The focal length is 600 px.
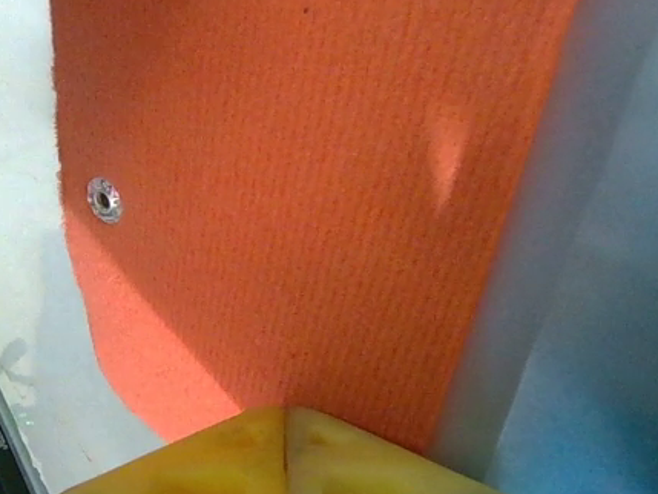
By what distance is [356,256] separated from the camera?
0.091m

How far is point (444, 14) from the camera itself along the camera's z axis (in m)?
0.075

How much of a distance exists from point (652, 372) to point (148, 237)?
0.318 feet

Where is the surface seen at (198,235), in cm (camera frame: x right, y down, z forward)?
(-2.5, -0.2, 11.6)

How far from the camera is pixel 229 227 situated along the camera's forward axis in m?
0.109

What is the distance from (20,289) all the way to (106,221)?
0.147 m

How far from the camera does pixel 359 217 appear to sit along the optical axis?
90mm

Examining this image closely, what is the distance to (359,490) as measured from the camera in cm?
7.4

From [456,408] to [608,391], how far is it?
0.022 metres

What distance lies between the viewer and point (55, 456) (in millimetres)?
244

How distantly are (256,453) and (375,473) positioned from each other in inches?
0.58

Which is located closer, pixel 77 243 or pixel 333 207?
pixel 333 207

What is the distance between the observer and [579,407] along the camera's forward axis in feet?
0.244

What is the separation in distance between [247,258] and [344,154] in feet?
0.097

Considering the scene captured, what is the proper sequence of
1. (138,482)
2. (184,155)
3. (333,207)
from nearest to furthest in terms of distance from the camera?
(138,482)
(333,207)
(184,155)

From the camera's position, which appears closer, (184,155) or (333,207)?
(333,207)

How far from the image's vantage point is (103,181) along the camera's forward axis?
0.453 feet

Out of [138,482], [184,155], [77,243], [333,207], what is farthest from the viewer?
[77,243]

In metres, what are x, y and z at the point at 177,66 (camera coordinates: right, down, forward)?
(-0.028, -0.034, 0.110)

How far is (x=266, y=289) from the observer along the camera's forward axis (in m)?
0.106

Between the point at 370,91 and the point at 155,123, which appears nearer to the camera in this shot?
the point at 370,91

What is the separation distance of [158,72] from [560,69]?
0.248 ft

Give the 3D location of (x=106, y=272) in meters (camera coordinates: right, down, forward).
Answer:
(-0.056, 0.006, 0.146)
